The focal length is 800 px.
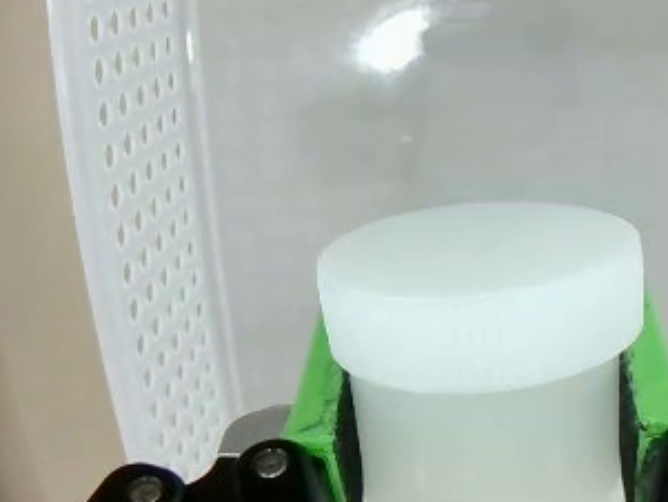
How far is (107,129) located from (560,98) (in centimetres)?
14.6

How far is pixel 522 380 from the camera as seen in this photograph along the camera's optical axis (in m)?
0.114

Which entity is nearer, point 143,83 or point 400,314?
point 400,314

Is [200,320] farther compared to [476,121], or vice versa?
[200,320]

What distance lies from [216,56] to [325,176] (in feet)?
0.184

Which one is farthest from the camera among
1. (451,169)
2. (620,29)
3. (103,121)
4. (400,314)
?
(451,169)

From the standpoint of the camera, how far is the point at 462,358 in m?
0.114

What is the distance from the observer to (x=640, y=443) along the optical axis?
0.109 meters

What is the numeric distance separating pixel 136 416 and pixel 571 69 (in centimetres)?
18.1

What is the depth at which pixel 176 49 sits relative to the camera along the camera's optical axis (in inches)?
10.46

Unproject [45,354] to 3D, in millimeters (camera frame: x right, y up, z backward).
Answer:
(-124, -45, -329)

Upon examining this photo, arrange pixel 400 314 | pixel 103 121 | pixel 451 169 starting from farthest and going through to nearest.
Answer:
pixel 451 169 > pixel 103 121 > pixel 400 314

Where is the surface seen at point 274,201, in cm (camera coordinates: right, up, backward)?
(-2.2, 1.7, -28.6)

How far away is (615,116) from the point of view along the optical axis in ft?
0.843

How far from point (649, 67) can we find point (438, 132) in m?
0.075

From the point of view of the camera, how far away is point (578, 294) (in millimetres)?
113

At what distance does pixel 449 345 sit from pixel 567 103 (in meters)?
0.169

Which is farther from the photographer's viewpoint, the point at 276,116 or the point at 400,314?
the point at 276,116

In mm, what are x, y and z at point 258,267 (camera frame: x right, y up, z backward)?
(-28, -6, -297)

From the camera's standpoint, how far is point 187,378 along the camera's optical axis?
0.285 meters

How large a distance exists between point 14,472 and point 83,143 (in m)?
0.219

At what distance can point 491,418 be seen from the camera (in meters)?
0.116

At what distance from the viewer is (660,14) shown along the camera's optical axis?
24.1cm
